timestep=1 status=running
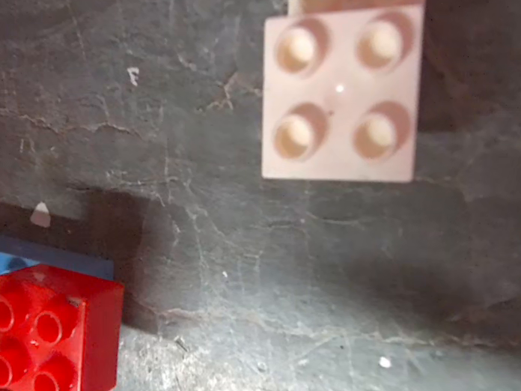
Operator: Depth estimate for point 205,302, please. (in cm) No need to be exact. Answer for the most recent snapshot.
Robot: 16 centimeters
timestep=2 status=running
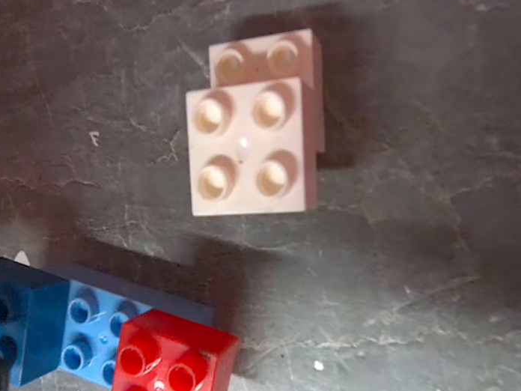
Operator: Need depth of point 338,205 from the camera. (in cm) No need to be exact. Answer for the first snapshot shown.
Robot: 15 centimeters
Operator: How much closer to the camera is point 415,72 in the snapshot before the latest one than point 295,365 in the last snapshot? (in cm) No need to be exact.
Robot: 7 centimeters
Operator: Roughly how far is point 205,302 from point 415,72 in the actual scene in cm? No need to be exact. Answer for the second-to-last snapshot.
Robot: 9 centimeters
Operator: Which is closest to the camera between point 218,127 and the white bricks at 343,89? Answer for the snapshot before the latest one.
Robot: The white bricks at 343,89
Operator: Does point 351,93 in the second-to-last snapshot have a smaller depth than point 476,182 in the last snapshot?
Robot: Yes
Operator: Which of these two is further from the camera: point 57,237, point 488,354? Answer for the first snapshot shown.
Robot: Point 57,237
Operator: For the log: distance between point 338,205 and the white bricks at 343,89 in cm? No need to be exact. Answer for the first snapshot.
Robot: 5 centimeters
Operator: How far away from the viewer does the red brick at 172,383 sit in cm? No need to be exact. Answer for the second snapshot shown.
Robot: 14 centimeters
